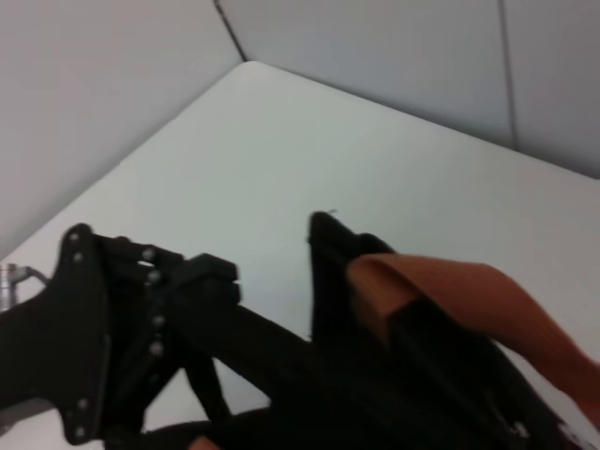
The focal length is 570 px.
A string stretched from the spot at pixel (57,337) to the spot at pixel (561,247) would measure 33.4 cm.
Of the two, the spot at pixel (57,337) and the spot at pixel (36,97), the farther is the spot at pixel (36,97).
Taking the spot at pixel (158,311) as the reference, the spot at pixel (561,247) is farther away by 20.9 cm.
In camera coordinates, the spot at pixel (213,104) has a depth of 71.0 cm.
